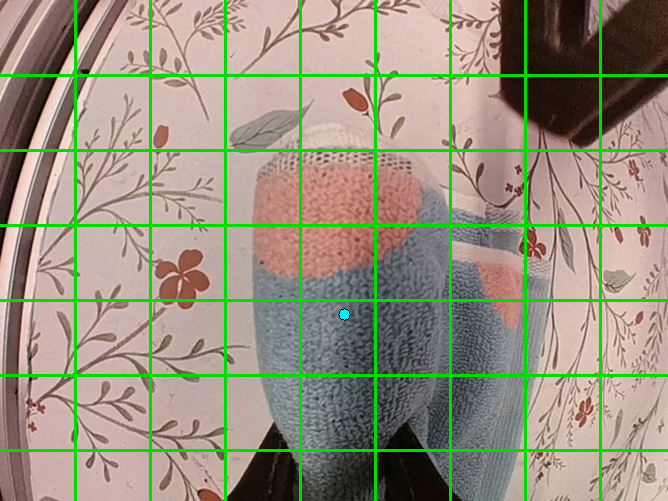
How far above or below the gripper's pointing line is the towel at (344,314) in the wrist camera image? 0.047 m up
